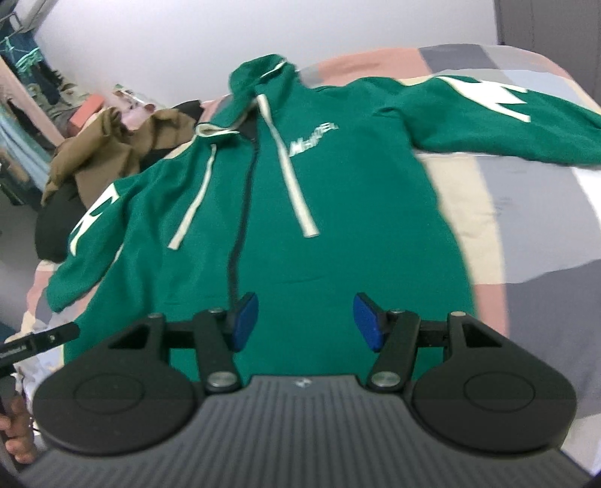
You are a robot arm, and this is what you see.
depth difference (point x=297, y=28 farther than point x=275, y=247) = 910 mm
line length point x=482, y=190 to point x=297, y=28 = 1491 mm
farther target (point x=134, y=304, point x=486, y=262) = Point x=134, y=304
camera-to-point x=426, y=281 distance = 244 mm
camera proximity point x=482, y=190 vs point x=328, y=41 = Point x=482, y=190
